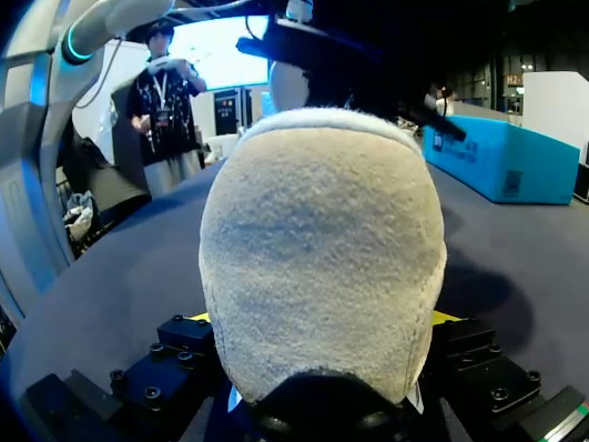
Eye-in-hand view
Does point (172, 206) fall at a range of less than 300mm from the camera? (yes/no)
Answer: no
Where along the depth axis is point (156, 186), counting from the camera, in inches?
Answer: 47.7in
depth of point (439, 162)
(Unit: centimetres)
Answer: 48.9cm
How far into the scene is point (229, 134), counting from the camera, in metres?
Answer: 4.327m
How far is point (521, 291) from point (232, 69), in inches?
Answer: 79.1in
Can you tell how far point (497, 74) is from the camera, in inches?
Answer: 142.0in
